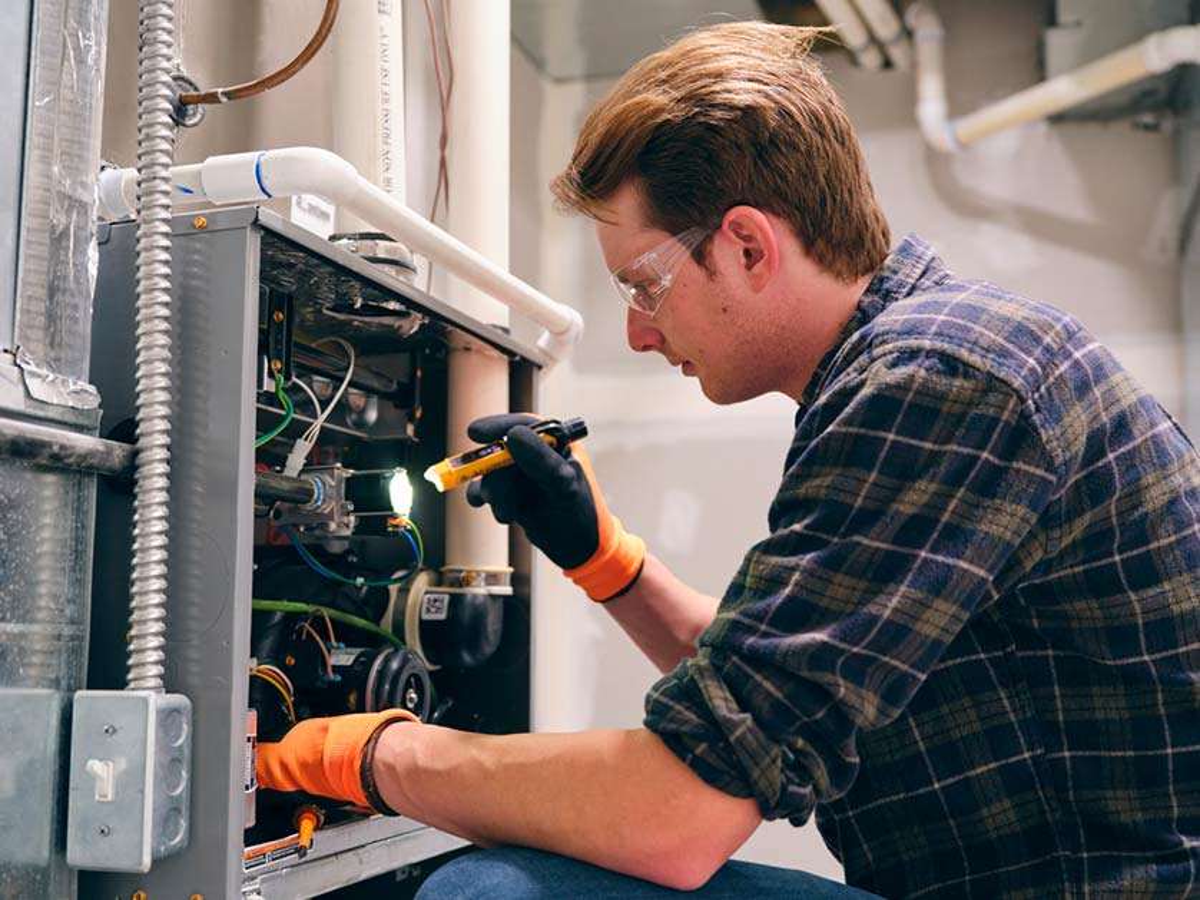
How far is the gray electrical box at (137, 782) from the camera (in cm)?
79.9
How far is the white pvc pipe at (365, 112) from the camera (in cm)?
132.5
